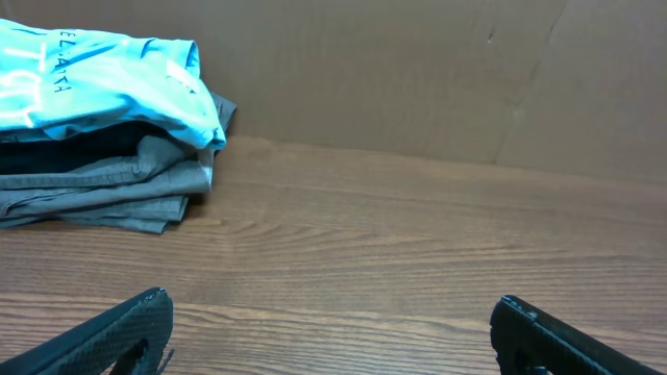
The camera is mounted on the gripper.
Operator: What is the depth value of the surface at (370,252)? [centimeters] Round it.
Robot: 38 cm
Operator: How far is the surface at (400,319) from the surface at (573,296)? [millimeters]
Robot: 208 mm
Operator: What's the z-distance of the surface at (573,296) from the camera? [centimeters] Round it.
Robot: 36 cm
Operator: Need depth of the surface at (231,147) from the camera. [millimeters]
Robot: 556 mm
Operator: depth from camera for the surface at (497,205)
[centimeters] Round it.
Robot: 52 cm
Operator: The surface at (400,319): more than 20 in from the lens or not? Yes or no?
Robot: no
